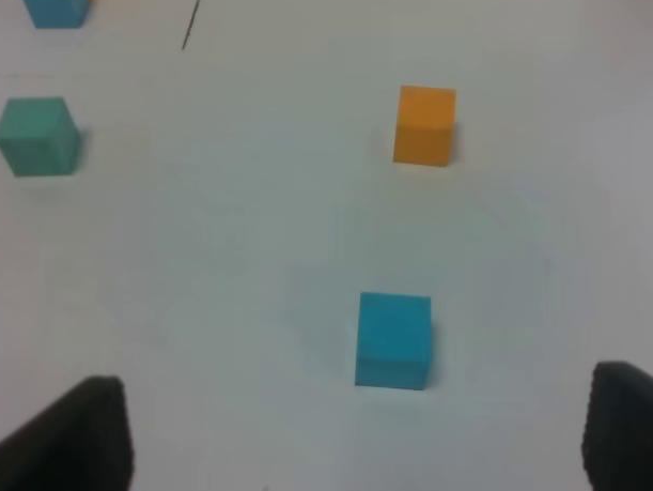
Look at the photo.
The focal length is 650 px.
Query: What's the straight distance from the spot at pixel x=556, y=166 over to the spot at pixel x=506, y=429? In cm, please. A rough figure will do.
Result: Approx. 22 centimetres
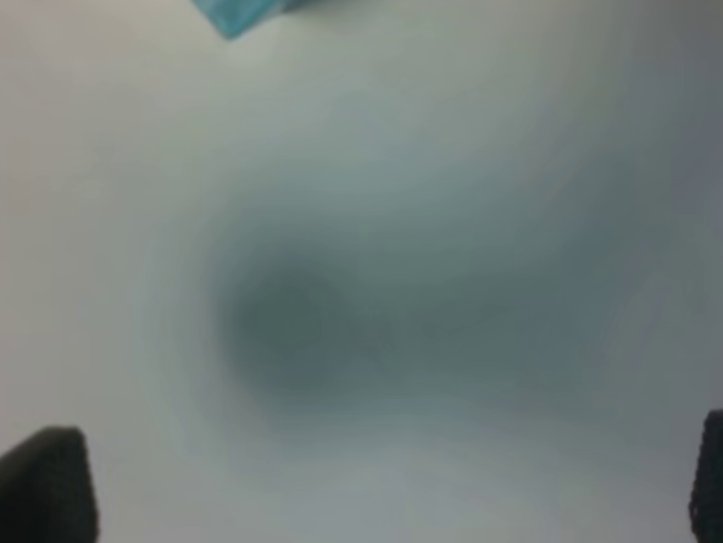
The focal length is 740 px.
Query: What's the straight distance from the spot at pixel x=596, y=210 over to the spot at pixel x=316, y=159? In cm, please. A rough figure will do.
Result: Approx. 6 centimetres
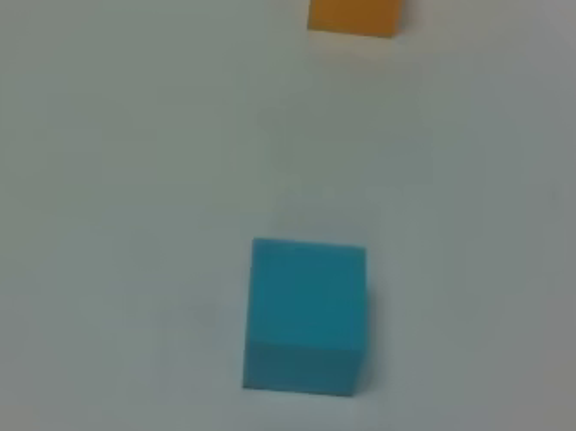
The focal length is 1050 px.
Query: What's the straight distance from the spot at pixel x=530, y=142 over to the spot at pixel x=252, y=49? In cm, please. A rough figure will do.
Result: Approx. 13 centimetres
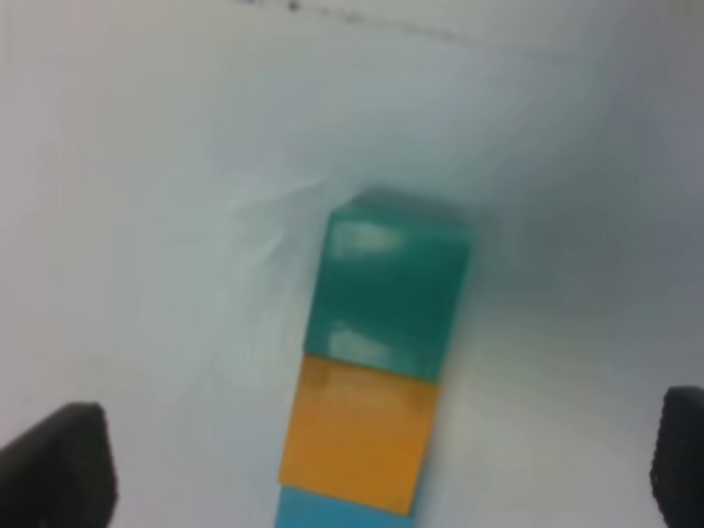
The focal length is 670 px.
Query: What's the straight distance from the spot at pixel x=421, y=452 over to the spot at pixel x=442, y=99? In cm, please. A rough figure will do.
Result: Approx. 10 centimetres
